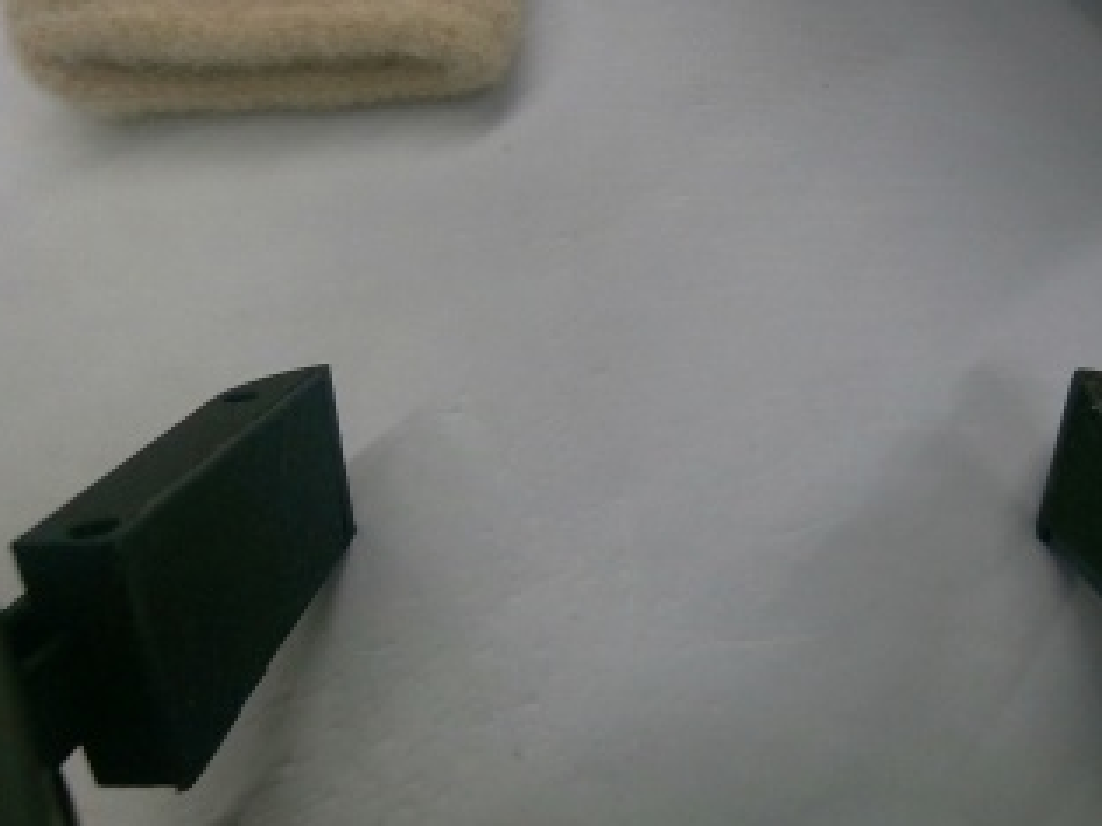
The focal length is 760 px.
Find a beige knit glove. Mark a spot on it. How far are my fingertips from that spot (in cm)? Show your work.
Where the fingertips would meet: pixel (715, 433), depth ≈ 11.2 cm
Beige knit glove: pixel (134, 57), depth ≈ 11.0 cm
Ahead = object depth − fingertip depth = 11.0 − 11.2 = -0.2 cm
Right of the fingertips ≈ -8.5 cm
Down from the fingertips ≈ -5.5 cm
Total distance = √(ahead² + right² + down²) = √((-0.2)² + (-8.5)² + (-5.5)²) = 10.1 cm
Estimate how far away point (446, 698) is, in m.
0.089
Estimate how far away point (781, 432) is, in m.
0.104
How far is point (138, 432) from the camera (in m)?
0.102
